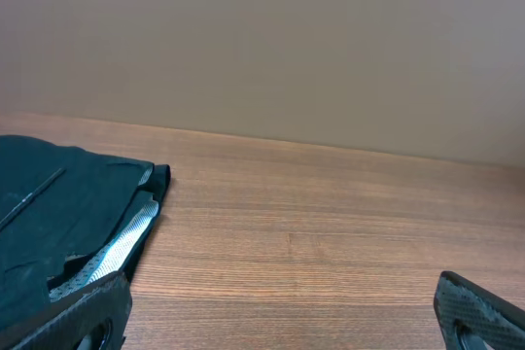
**From the jaws, how far left or right is the shorts located at [41, 224] (centimeters)? Digits only. Count right as positive.**
-23

**What's the left-right separation from the fingertips to the waistband located at [120, 247] (centimeters)? Digits only. Positive means right.**
-16

**Estimate how much forward motion is left before the fingertips come level with the waistband located at [120, 247]. (Unit: centimeters) Digits only.**
17

**What depth does the camera see the shorts located at [41, 224] at (centimeters)? Digits only.**
30

